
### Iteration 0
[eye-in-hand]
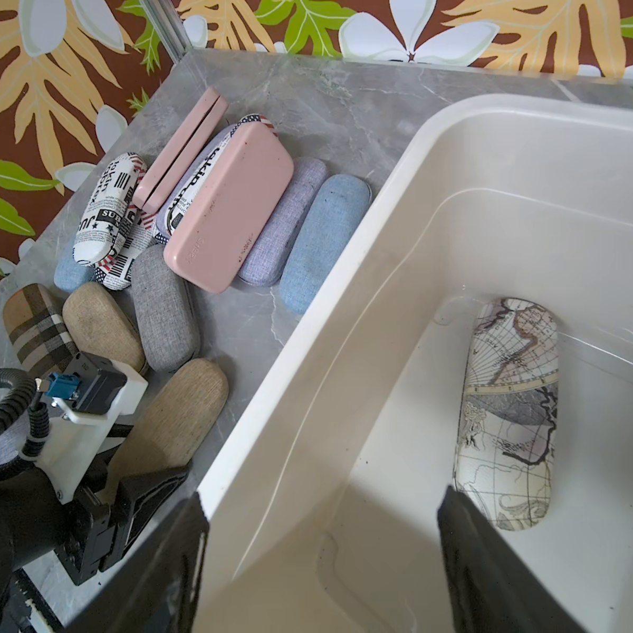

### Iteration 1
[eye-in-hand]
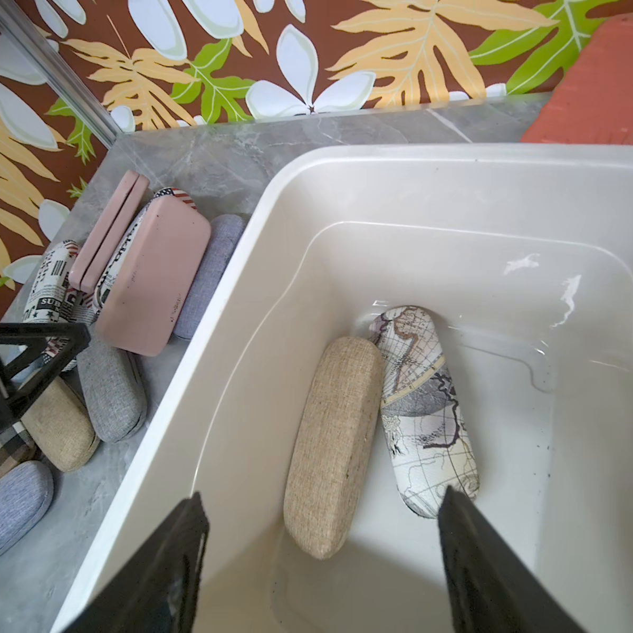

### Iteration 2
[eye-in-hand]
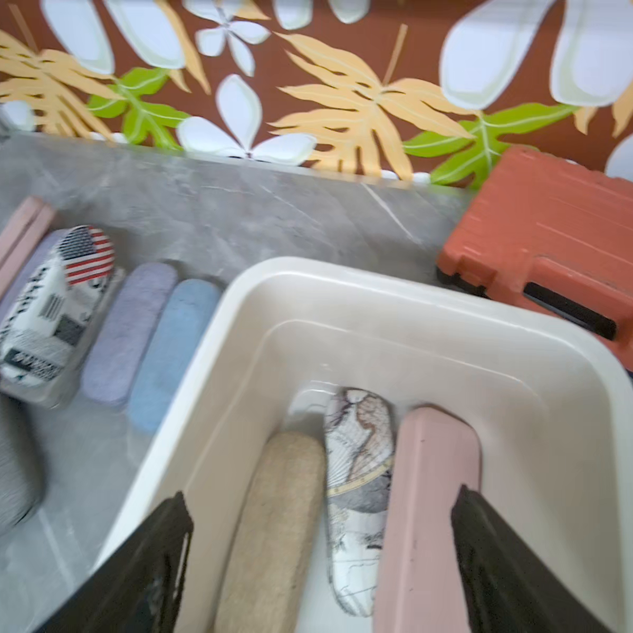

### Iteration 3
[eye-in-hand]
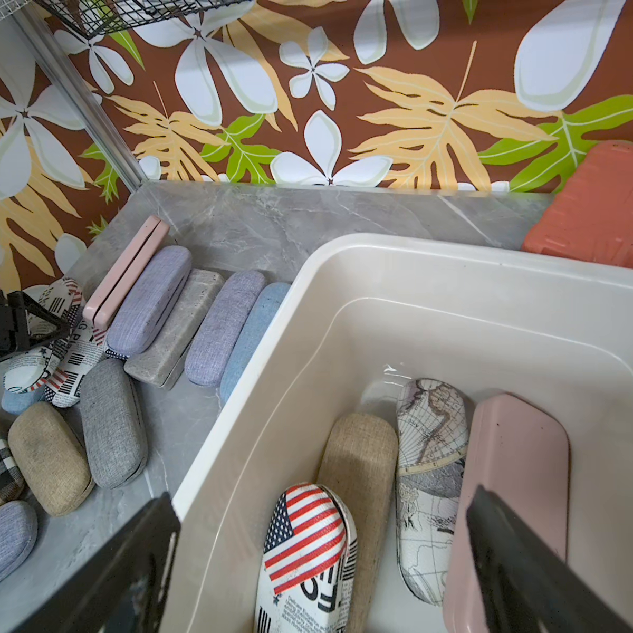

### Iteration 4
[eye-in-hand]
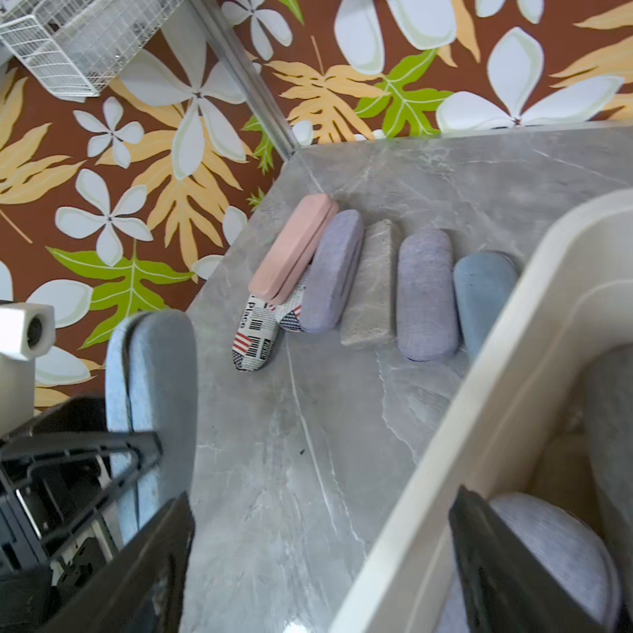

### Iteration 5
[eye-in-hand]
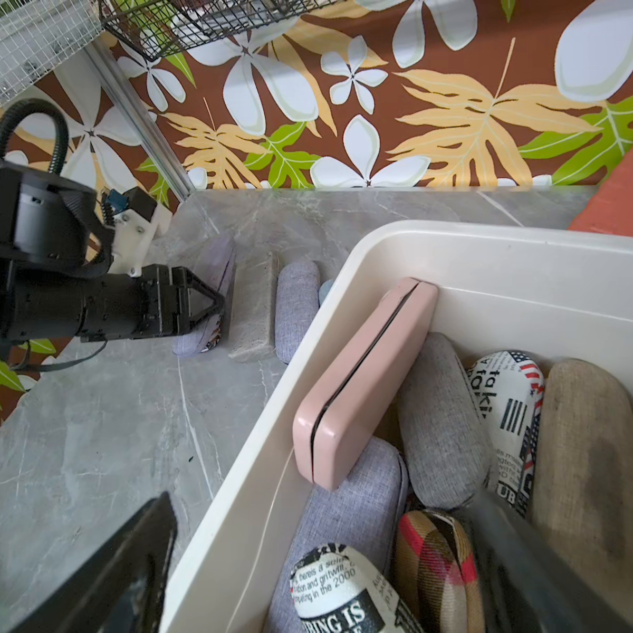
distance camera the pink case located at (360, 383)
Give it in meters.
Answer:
0.216 meters.
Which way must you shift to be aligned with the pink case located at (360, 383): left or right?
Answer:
Right.
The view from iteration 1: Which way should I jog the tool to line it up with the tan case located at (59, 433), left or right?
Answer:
Left.
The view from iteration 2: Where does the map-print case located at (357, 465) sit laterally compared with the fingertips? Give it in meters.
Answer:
Right by 0.037 meters.
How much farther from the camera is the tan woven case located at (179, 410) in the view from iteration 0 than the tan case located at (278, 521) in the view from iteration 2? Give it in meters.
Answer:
0.066 meters.
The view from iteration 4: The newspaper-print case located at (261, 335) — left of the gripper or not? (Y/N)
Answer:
Y.
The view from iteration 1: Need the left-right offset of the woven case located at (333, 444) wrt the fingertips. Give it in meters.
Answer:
Right by 0.016 meters.
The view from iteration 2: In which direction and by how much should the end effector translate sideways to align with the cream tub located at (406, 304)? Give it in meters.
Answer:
Right by 0.057 meters.
